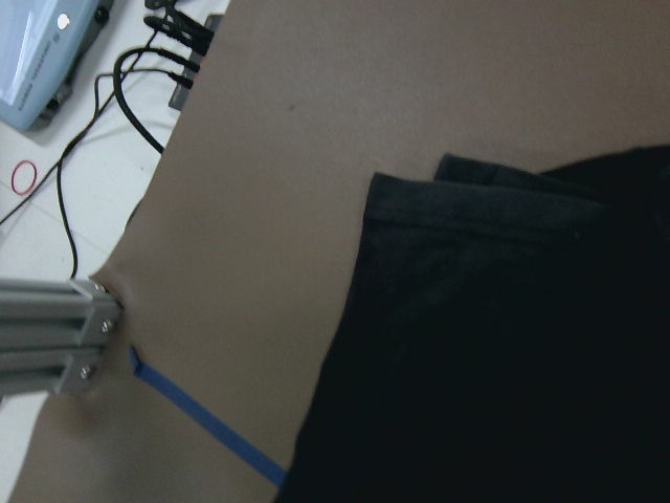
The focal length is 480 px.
**Range to the spot at x=121, y=161 (inches)? Number only.**
18.9

**Give me the depth of the spot at x=241, y=23. [inches] Number only.**
12.0

**Could you check which is nearer to the camera, the spot at x=287, y=431 or the spot at x=593, y=204?**
spot at x=593, y=204

**camera to the spot at x=414, y=471 distance pls
[inches] Number only.**
8.3

**How far is the spot at x=655, y=135 from where the picture was taken (inches)? Number only.**
8.0

**How far away does the spot at x=526, y=299 sit from the point where this was shot (inches)? Number only.**
8.3

